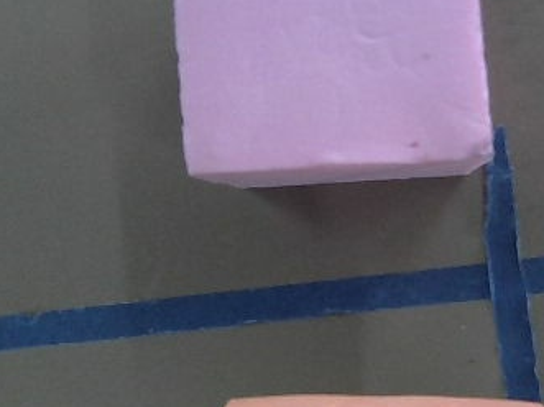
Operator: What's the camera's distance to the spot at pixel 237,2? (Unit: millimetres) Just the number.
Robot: 156
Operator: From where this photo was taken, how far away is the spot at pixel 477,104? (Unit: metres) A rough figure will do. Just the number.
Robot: 0.15
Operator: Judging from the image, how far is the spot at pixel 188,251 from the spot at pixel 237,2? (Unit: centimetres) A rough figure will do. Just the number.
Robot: 8
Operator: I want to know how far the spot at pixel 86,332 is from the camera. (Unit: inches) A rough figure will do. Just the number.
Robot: 9
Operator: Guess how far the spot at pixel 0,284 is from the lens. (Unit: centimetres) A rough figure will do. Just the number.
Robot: 22
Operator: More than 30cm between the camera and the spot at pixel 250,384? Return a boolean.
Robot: False
